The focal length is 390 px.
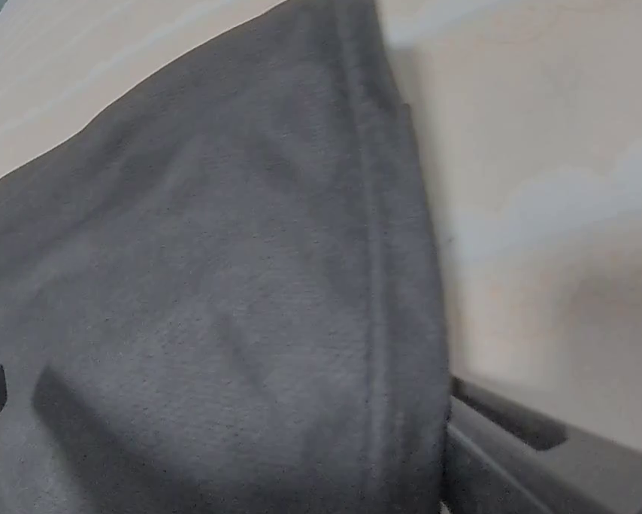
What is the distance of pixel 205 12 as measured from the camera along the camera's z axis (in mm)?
175

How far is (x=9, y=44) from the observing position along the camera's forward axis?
0.37 m

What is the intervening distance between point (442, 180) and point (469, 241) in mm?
17

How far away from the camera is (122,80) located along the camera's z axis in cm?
18.4

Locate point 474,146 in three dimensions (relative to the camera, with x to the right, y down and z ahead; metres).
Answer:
(0.041, -0.027, 0.102)

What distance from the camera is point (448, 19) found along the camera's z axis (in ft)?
0.38

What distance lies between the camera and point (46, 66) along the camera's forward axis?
0.25m

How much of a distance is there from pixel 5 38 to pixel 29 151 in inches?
16.88

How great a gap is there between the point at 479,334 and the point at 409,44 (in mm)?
89

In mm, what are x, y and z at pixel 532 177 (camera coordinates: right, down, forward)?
(52, -16, 94)

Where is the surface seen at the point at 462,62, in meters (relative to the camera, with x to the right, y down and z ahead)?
(0.045, -0.054, 0.111)

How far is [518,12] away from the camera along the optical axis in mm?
108

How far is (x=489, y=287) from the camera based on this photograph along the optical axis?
9.1 centimetres

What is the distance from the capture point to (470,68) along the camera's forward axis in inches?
4.29

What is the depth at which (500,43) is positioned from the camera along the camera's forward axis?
0.11 meters
